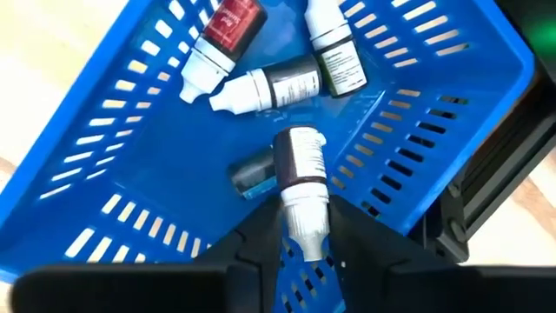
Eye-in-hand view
Q1. How far does pixel x=217, y=103 lie from the point of view of this shot? A rough figure will do.
A1. 12 centimeters

Q2. is the small white-capped dropper bottle at x=299, y=165 more distant from the lens than pixel x=37, y=142
True or false?
A2. True

Q3. Check if pixel x=216, y=285 is closer to camera than the dark bottle at x=252, y=174. True or false?
A3. True

Q4. Of the two, the blue basket at x=417, y=113 and pixel x=412, y=250, which is closest to the camera?
A4. Pixel x=412, y=250

Q5. Could you work out the distance between pixel x=412, y=250 and the small white-capped dropper bottle at x=299, y=165? A rough figure will do.
A5. 5 centimeters

